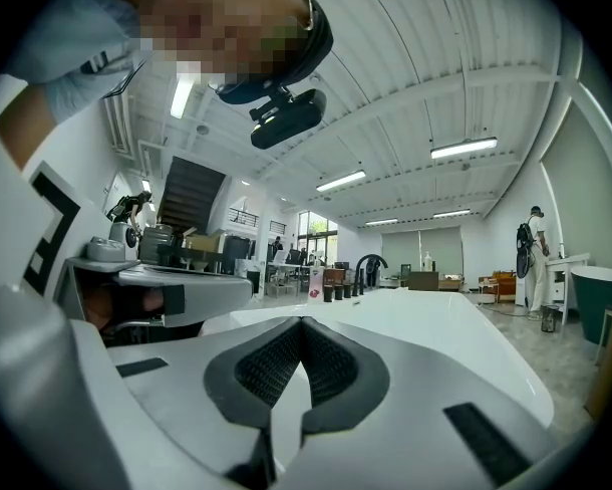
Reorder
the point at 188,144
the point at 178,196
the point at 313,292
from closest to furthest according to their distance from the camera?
the point at 313,292
the point at 188,144
the point at 178,196

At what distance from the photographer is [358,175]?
2.654 metres

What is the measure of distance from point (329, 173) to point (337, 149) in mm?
757

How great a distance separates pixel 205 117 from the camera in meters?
1.704

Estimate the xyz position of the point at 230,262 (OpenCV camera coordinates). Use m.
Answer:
(-1.626, 0.382, 3.051)

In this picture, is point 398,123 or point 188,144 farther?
point 188,144

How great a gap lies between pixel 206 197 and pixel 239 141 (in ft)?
6.633

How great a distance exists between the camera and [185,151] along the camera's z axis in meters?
2.130

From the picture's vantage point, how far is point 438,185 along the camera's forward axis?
9.416ft

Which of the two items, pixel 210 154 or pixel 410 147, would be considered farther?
pixel 210 154

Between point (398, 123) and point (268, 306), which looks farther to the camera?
point (268, 306)

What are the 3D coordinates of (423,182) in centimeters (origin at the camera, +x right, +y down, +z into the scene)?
(278.1, -146.1, 292.8)

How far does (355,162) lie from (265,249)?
8.843 ft

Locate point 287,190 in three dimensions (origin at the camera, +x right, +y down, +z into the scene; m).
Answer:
(-0.505, -1.502, 4.011)

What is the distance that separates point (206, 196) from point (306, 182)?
8.593 feet

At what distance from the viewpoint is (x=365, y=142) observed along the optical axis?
2196 millimetres

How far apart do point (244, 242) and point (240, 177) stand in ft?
4.857

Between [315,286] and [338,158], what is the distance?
2.795 metres

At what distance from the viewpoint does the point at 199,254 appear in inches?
79.73

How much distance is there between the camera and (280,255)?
13.784 feet

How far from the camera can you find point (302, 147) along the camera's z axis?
2.320 m

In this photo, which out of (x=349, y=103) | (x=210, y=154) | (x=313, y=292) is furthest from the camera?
(x=210, y=154)

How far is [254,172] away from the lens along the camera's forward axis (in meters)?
3.284
